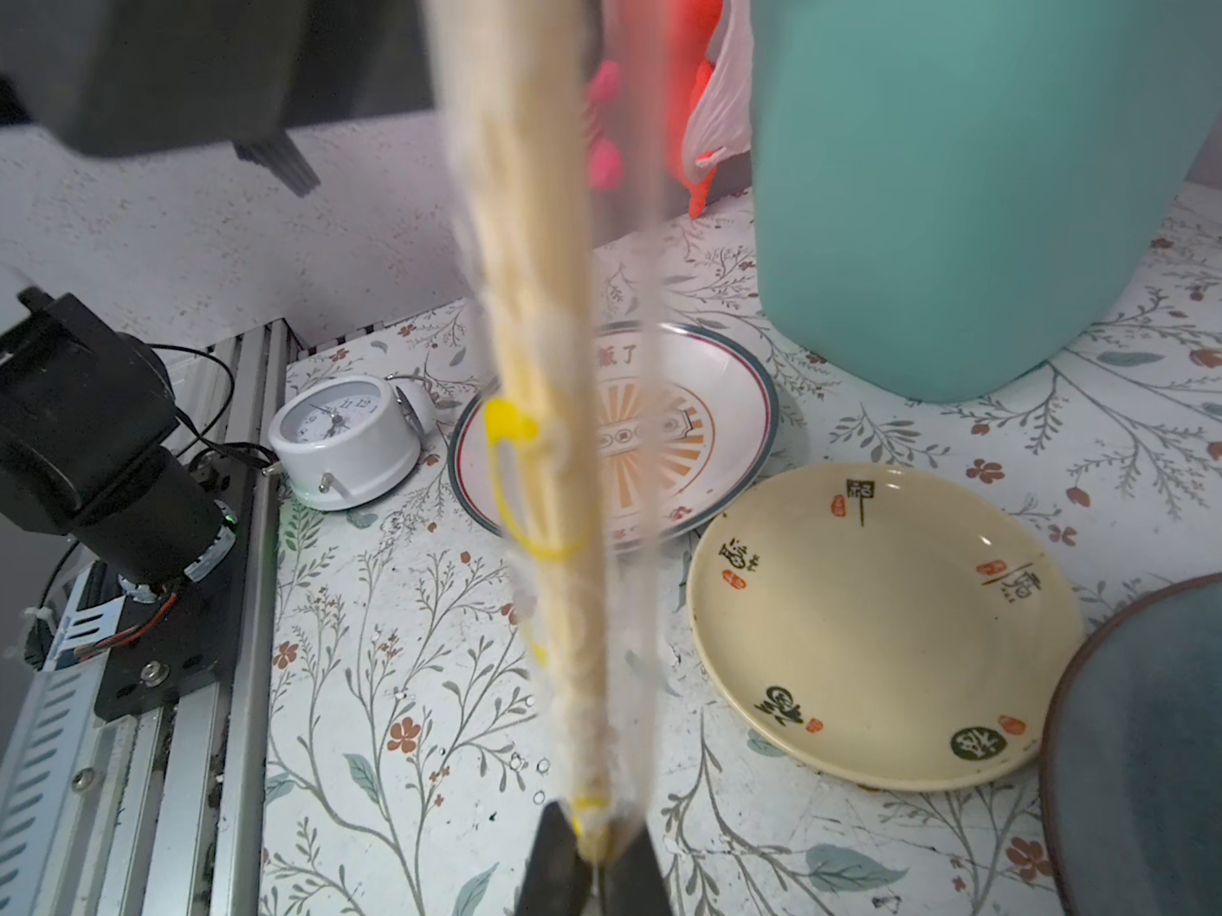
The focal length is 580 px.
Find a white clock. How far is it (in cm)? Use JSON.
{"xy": [345, 441], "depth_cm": 35.0}
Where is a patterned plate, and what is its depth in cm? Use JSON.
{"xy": [722, 422], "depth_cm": 35.2}
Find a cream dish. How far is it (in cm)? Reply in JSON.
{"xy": [884, 621], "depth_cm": 25.6}
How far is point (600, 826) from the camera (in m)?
0.080
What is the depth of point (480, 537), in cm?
34.3
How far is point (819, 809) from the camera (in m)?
0.216
